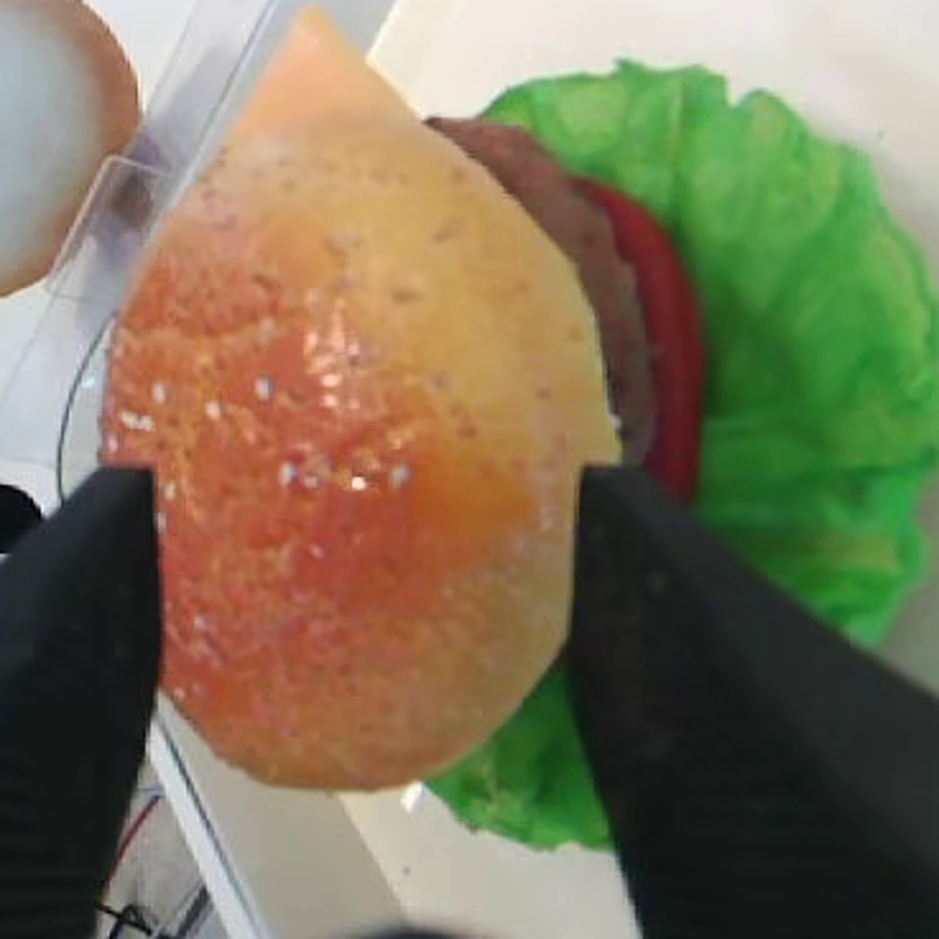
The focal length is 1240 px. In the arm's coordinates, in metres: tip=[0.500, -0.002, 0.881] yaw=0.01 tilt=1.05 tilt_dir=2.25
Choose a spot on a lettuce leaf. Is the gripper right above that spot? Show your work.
Lettuce leaf: pixel (828, 432)
Where the gripper would land: (524, 571)
Offset right in the picture ≈ 0.017 m
Offset up in the picture ≈ 0.020 m
Picture right, in the arm's axes = (cos(yaw), sin(yaw)) = (cos(0.01), sin(0.01)) = (1.000, 0.010)
Picture up, in the arm's axes = (-sin(yaw), cos(yaw)) = (-0.010, 1.000)
Move = offset right × picture right + offset up × picture up = 0.017 × (1.000, 0.010) + 0.020 × (-0.010, 1.000) = (0.017, 0.020) m
Target = tip + move = (0.500, -0.002) + (0.017, 0.020) = (0.517, 0.018) m
Distance to move = √(0.017² + 0.020²) = 0.026 m
Lined up (within 0.02 m)? 0.026 ≥ 0.02, so no
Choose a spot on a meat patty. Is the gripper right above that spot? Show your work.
Meat patty: pixel (521, 164)
Where the gripper would land: (524, 571)
Offset right in the picture ≈ -0.014 m
Offset up in the picture ≈ 0.063 m
Picture right, in the arm's axes = (cos(yaw), sin(yaw)) = (cos(0.01), sin(0.01)) = (1.000, 0.010)
Picture up, in the arm's axes = (-sin(yaw), cos(yaw)) = (-0.010, 1.000)
Move = offset right × picture right + offset up × picture up = -0.014 × (1.000, 0.010) + 0.063 × (-0.010, 1.000) = (-0.015, 0.063) m
Target = tip + move = (0.500, -0.002) + (-0.015, 0.063) = (0.485, 0.061) m
Distance to move = √((-0.015)² + 0.063²) = 0.065 m
Lined up (within 0.02 m)? 0.065 ≥ 0.02, so no
